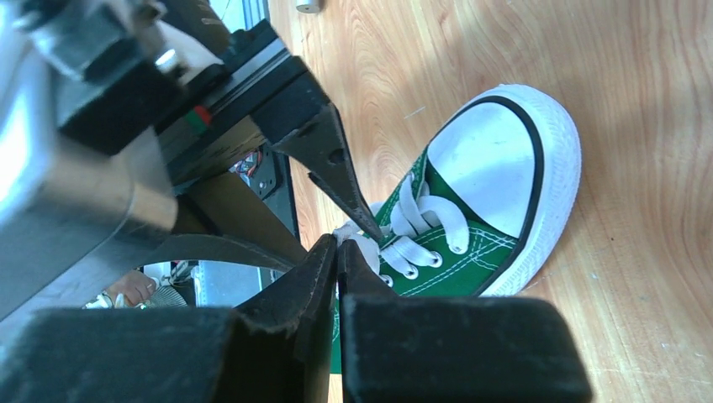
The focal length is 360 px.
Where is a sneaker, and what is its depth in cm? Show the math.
Position in the image: (471, 216)
Edges: (426, 149), (541, 266)
Size in the image = sqrt((541 - 426)^2 + (266 - 149)^2) = 164 px
Physical size ≈ 8.4 cm
Depth = focal length * physical size / size in the image = 360 * 8.4 / 164 = 18.4 cm
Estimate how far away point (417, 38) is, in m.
0.268
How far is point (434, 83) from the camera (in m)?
0.255
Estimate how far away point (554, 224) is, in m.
0.164
